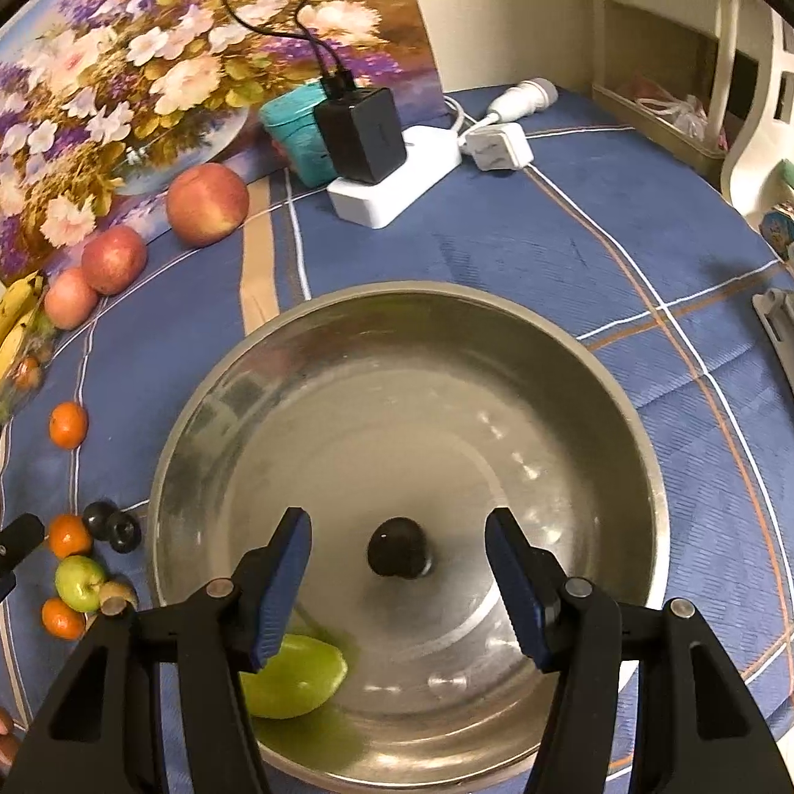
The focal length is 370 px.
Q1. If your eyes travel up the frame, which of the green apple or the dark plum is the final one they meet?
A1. the dark plum

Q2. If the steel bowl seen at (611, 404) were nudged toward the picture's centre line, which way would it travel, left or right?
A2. left

